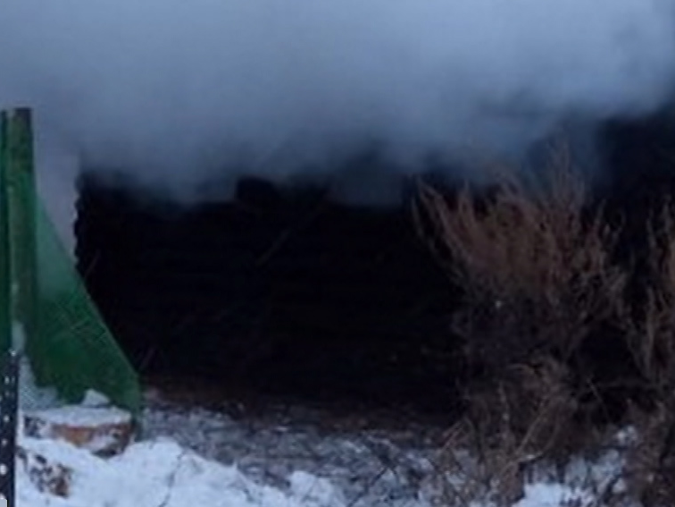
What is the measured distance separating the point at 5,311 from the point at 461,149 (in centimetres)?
230

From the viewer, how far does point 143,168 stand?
971 centimetres

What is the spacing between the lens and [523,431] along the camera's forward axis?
6.74m

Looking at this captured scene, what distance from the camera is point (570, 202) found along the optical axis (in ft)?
22.5

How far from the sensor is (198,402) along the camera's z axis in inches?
371

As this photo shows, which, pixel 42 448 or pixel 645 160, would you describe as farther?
pixel 645 160

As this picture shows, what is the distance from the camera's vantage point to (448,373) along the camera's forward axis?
910cm

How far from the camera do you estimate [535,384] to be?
6.65 metres

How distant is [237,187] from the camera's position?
9.74 meters

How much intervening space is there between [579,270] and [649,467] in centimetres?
88

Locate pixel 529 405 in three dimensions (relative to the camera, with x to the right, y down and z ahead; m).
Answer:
(0.69, 0.54, 6.78)

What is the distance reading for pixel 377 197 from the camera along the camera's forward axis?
9529mm

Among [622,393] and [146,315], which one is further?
[146,315]

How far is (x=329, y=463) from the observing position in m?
7.98

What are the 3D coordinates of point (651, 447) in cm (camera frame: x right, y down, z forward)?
(102, 63, 621)

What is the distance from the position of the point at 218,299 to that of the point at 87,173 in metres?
1.00

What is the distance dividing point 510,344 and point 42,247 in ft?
7.80

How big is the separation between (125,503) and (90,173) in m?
3.21

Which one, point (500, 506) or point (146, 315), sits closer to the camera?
point (500, 506)

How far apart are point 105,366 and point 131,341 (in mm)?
1594

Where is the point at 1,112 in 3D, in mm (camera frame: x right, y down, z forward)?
(-1468, -616, 8115)
